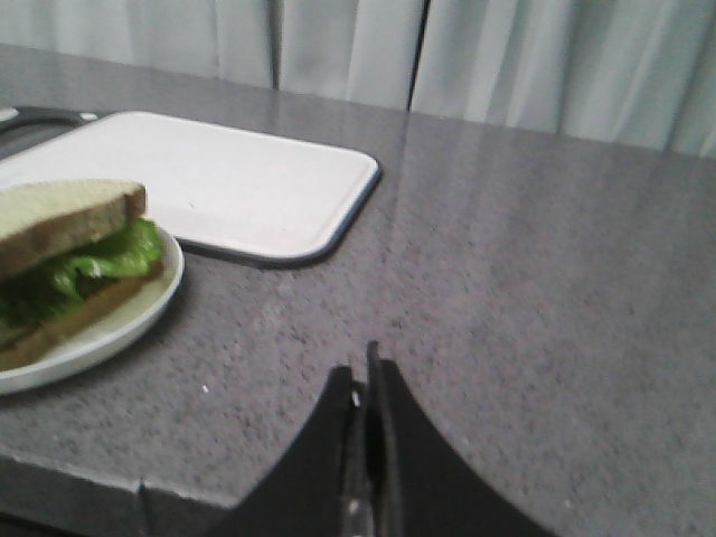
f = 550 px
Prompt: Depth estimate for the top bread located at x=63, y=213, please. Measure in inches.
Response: Around 11.1 in.

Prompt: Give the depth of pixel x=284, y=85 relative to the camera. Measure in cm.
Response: Around 79.6 cm.

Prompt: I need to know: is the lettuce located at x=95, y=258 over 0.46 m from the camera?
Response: No.

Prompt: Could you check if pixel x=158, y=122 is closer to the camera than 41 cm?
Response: No.

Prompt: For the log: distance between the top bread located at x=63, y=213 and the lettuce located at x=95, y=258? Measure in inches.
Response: Around 1.1 in.

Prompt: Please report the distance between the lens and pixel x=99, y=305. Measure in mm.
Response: Around 313 mm.

